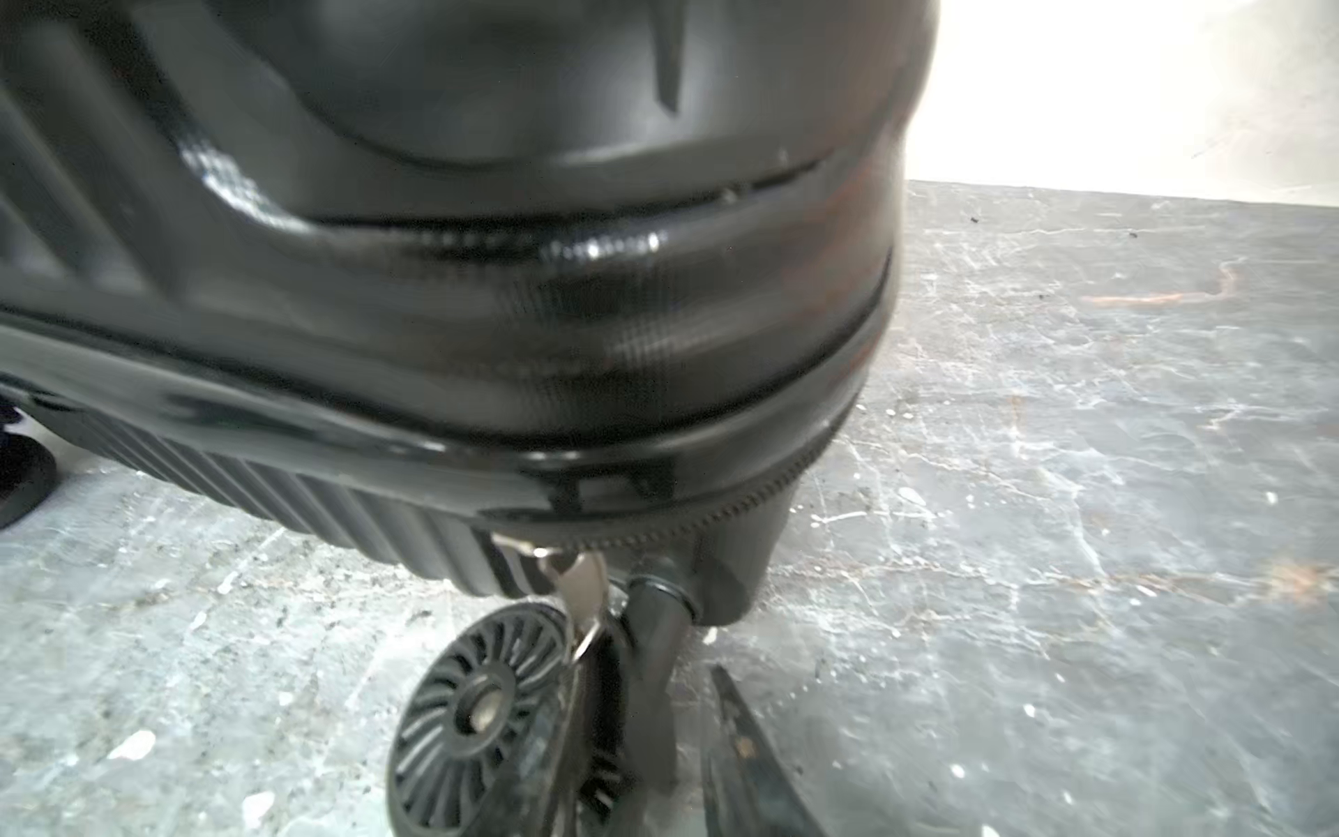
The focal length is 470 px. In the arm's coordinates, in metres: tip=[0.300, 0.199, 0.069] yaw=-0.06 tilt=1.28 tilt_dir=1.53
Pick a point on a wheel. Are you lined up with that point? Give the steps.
Wheel: at (443, 757)
Where the gripper would land if lowered straight down: (659, 759)
Gap right in the image ~ -0.044 m
Gap up in the image ~ -0.009 m
Image right, in the arm's axes = (cos(yaw), sin(yaw)) = (cos(-0.06), sin(-0.06)) = (0.998, -0.060)
Image up, in the arm's axes = (-sin(yaw), cos(yaw)) = (0.060, 0.998)
Move = gap right * image right + gap up * image up = -0.044 * (0.998, -0.060) + (-0.009) * (0.060, 0.998) = (-0.044, -0.006) m
Goal = tip + move = (0.300, 0.199) + (-0.044, -0.006) = (0.256, 0.193) m
Length of the move = sqrt((-0.044)**2 + (-0.006)**2) = 0.044 m
Lined up (within 0.02 m)? 0.044 >= 0.02, so no
